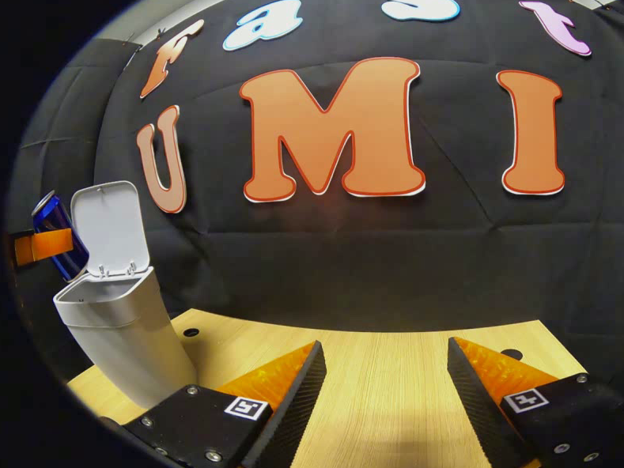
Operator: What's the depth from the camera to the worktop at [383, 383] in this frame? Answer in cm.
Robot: About 39.3 centimeters.
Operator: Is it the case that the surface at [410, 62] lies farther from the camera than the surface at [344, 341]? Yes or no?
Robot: No.
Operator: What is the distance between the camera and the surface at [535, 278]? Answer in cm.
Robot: About 40.2 centimeters.
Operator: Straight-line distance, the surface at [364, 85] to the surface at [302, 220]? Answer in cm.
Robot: About 33.0 centimeters.
